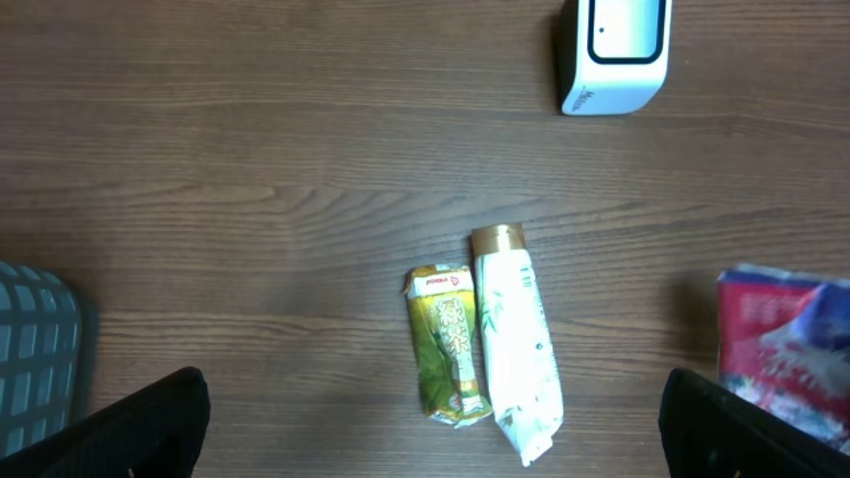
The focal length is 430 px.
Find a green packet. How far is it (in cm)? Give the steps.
Position in the image: (438, 290)
Edge pixels: (435, 266), (458, 426)
Span in pixels = sqrt((458 - 435)**2 + (426 - 266)**2) = 162 px
Real span ~ 13.6 cm
Distance from the camera = focal length * real span / span in pixels = 430 * 13.6 / 162 = 36.1 cm
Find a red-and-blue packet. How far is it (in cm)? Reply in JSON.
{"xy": [784, 307], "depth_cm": 31.8}
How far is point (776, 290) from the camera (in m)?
0.324
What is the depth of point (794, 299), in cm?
31.5
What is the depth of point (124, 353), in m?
0.387
